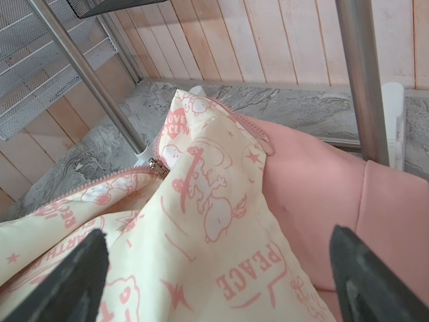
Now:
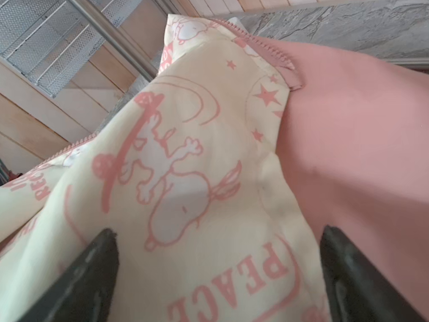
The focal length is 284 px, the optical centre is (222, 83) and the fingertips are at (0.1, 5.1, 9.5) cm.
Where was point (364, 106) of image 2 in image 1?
[313, 169]
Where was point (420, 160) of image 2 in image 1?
[343, 201]
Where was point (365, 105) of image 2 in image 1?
[314, 168]
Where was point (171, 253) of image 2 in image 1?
[215, 247]
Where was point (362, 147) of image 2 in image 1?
[313, 194]
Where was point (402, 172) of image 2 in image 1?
[334, 209]
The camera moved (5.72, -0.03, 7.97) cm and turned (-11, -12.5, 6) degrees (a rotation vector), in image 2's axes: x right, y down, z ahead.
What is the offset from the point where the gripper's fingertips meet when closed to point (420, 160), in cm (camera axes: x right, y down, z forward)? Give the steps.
Same point in image 1: (343, 201)
Lens distortion: small, but non-square pixels can throw off triangulation
Estimated depth ≈ 11.8 cm
Right of the camera ≈ 8.3 cm
Down from the camera ≈ 3.0 cm
From the fingertips = (right, down, depth) - fingertips = (8.3, 3.0, 11.8) - (0.1, 5.1, 9.5) = (8.2, -2.1, 2.3) cm
Would the fingertips close on that exact spot? no
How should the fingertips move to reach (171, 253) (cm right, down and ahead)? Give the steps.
Same point in image 1: (215, 247)
Lens distortion: small
Corrected for the turn = (215, 247) rotated by (11, 12.5, -6) degrees = (289, 180)
Parallax in x = 289 - 171 = 118 px
Pixels from centre = 289 - 222 = 67 px
Depth = (focal length * move right - pixels from centre * move ahead) / parallax = (284 * 5.72 - 67 * 7.97) / 118 = (1624.48 - 533.99) / 118 = 1090.49 / 118 = 9.2 cm
Right of the camera ≈ -1.6 cm
Down from the camera ≈ 5.2 cm
From the fingertips = (right, down, depth) - fingertips = (-1.6, 5.2, 9.2) - (0.1, 5.1, 9.5) = (-1.7, 0.1, -0.3) cm
Would the fingertips close on that exact spot? yes
